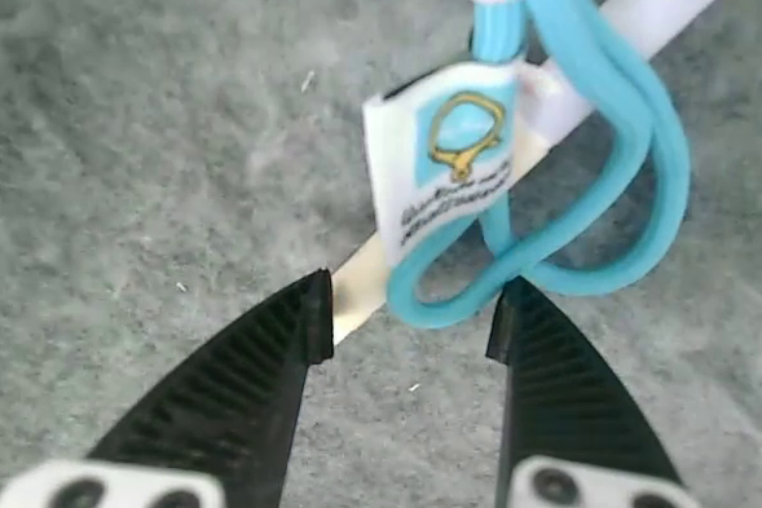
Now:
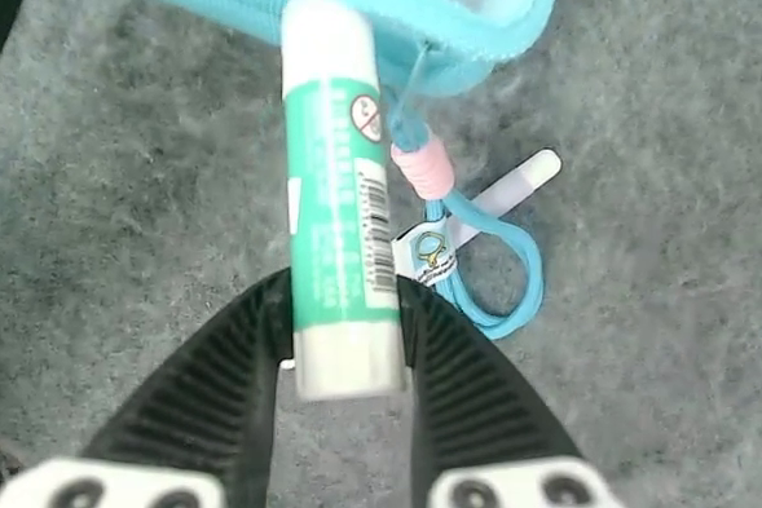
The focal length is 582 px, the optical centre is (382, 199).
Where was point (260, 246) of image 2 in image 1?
[236, 166]
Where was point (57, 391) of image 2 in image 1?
[5, 443]
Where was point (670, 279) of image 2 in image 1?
out of view
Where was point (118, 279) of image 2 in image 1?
[10, 272]
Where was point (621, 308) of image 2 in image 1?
out of view
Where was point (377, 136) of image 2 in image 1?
moved
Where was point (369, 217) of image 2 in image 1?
moved
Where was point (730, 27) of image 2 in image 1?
out of view
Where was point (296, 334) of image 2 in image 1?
moved
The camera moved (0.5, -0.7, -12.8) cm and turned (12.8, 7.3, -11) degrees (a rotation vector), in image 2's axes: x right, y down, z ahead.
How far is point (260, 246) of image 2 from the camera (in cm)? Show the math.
In image 1: (236, 166)
Lens distortion: small
Without the rotation = (236, 166) rotated by (-12.8, -7.3, 11) degrees = (150, 261)
Shift in x = 150 − 260 = -110 px
Pixels from centre = 150 − 382 = -232 px
Depth = (focal length × move right − pixels from centre × move ahead) ÷ shift = (582 × 0.5 − (-232) × (-12.8)) ÷ (-110) = (291 − 2969.6) ÷ (-110) = -2678.6 ÷ (-110) = 24.4 cm
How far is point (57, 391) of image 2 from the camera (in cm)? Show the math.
In image 1: (5, 443)
Lens distortion: small
Without the rotation = (5, 443) rotated by (-12.8, -7.3, 11) degrees = (-235, 545)
Shift in x = -235 − 57 = -292 px
Pixels from centre = -235 − 382 = -617 px
Depth = (focal length × move right − pixels from centre × move ahead) ÷ shift = (582 × 0.5 − (-617) × (-12.8)) ÷ (-292) = (291 − 7897.6) ÷ (-292) = -7606.6 ÷ (-292) = 26.1 cm
